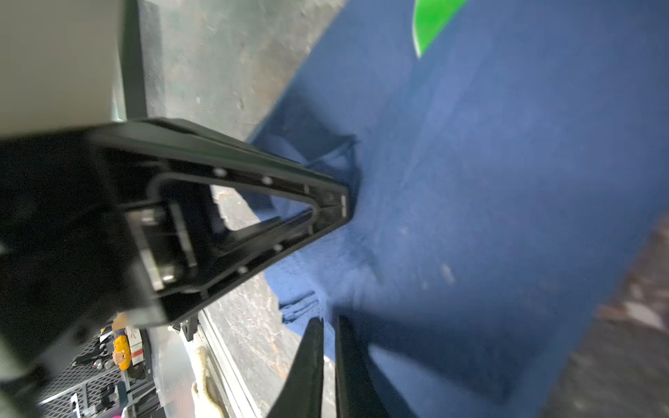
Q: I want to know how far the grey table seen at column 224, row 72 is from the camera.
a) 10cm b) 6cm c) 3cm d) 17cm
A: d)
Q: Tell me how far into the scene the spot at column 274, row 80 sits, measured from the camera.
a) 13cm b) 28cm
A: a)
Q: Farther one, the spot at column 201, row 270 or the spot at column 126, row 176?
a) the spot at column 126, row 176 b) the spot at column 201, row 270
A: b)
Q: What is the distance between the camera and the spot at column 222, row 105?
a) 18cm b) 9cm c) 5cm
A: a)
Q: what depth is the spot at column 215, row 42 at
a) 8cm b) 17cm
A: b)
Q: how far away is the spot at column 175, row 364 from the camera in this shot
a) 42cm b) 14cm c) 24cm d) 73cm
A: a)
